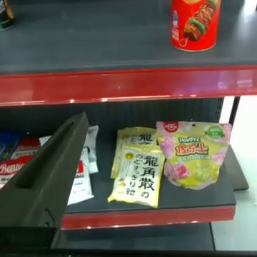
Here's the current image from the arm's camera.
(1) depth of the pink-and-green bag seen at <194, 154>
Roughly is fine.
Solution: 58 cm
(2) Depth of the yellow-green packet seen at <140, 171> from the viewer? Roughly is fine.
Solution: 66 cm
(3) Before I do anything, I need to know how wide the pink-and-green bag seen at <194, 154> is. Roughly is fine.
Solution: 15 cm
(4) Grasp planning: width of the yellow-green packet seen at <140, 171>? Roughly is fine.
Solution: 12 cm
